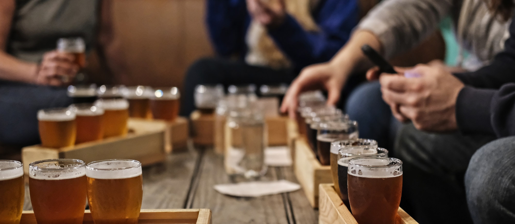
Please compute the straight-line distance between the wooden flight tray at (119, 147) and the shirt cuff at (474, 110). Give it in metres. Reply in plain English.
Somewhere around 0.68 meters.
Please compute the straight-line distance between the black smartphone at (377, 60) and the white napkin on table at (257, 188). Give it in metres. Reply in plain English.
Somewhere around 0.32 meters.
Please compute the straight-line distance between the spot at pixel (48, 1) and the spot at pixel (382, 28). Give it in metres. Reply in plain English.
Somewhere around 0.93 meters.
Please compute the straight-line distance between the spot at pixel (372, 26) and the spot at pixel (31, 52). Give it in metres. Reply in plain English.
Somewhere around 0.93 meters.
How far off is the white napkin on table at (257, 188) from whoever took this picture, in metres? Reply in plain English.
It's 1.17 meters away.
